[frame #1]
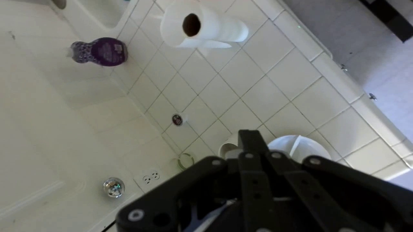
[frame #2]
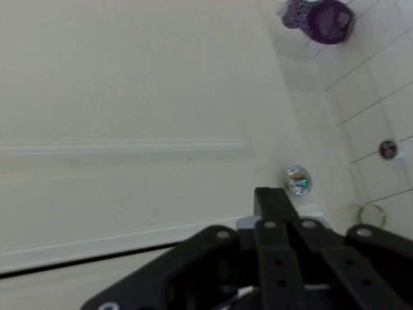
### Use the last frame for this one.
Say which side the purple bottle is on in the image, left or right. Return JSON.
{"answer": "right"}

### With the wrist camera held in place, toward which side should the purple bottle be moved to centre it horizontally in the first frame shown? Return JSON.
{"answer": "right"}

